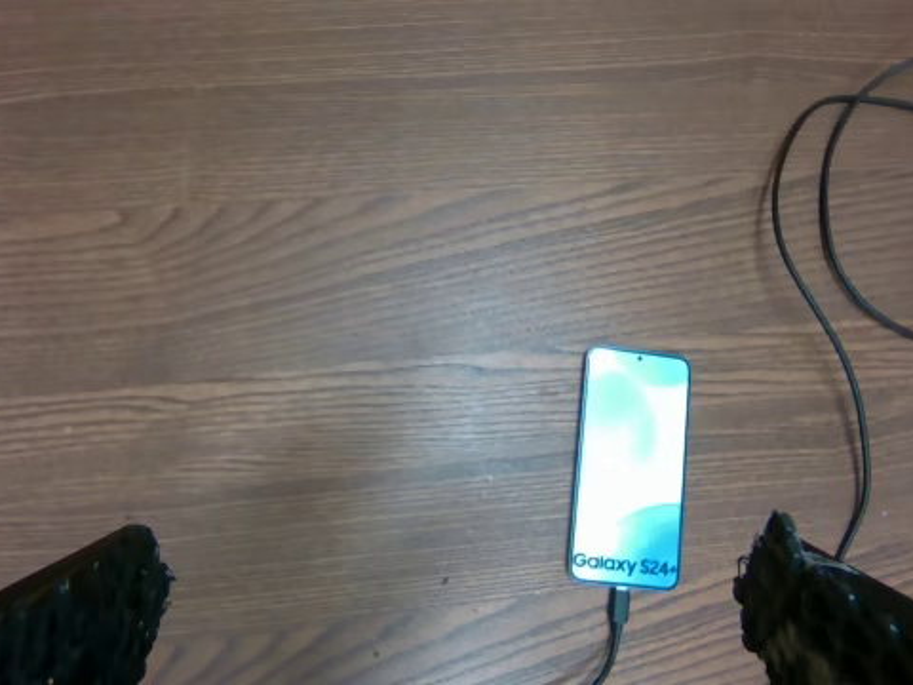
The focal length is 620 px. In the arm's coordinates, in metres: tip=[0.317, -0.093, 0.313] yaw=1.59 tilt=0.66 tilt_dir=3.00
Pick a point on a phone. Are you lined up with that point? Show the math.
Phone: at (626, 526)
Where the gripper would land if lowered vertically: (401, 486)
Offset right in the picture ≈ 0.151 m
Offset up in the picture ≈ -0.026 m
Picture right, in the arm's axes = (cos(yaw), sin(yaw)) = (cos(1.59), sin(1.59)) = (-0.019, 1.000)
Picture up, in the arm's axes = (-sin(yaw), cos(yaw)) = (-1.000, -0.019)
Move = offset right · picture right + offset up · picture up = 0.151 · (-0.019, 1.000) + (-0.026) · (-1.000, -0.019) = (0.023, 0.151) m
Target = tip + move = (0.317, -0.093) + (0.023, 0.151) = (0.340, 0.058) m
Length of the move = √(0.023² + 0.151²) = 0.153 m
Lined up (within 0.02 m)? 0.153 ≥ 0.02, so no
